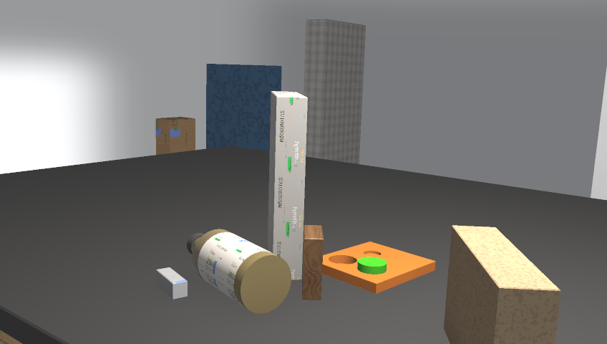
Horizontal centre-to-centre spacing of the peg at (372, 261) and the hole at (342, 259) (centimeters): 4.9
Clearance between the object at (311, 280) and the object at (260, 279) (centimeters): 2.2
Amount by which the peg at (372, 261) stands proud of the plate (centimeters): 1.0
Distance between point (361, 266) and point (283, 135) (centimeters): 19.1
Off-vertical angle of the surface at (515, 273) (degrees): 90
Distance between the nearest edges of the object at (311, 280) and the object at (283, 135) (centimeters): 0.4
